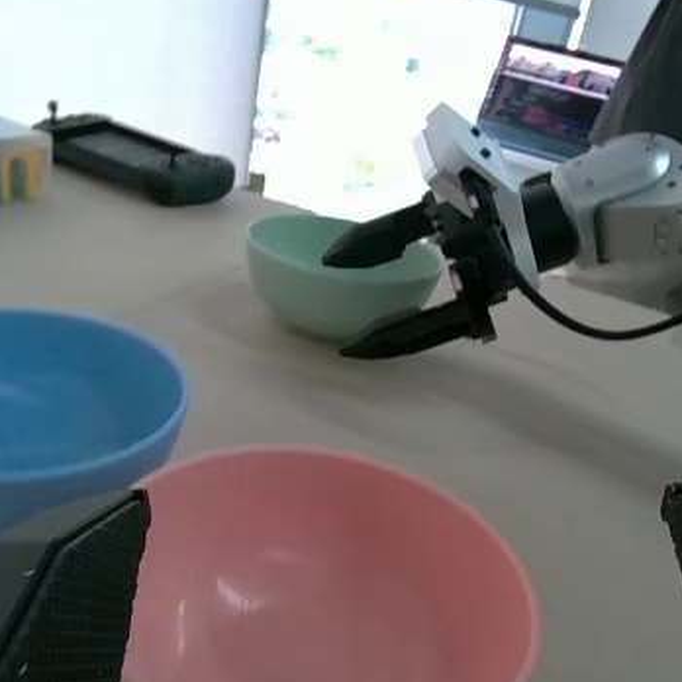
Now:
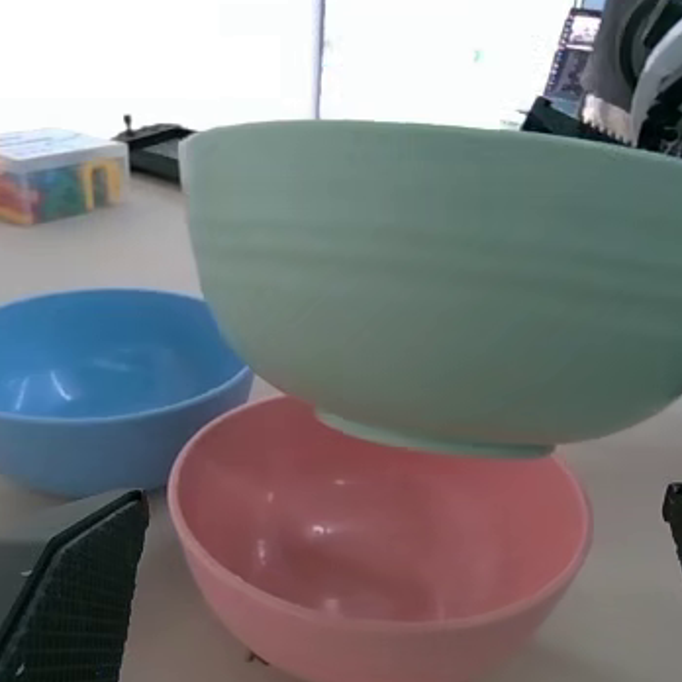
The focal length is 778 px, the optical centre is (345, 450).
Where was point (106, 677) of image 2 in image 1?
on the gripper
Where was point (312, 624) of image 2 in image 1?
out of view
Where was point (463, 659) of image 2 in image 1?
out of view
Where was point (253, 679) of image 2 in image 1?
out of view
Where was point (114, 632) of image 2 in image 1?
on the gripper
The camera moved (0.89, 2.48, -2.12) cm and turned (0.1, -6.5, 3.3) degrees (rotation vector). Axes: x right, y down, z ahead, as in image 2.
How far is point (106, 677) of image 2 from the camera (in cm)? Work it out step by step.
Match in image 1: it moves with the camera, so can't triangulate
Estimated depth ≈ 8.3 cm
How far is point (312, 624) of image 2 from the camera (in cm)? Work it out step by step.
Match in image 1: out of view, so can't triangulate
Estimated depth ≈ 19.2 cm
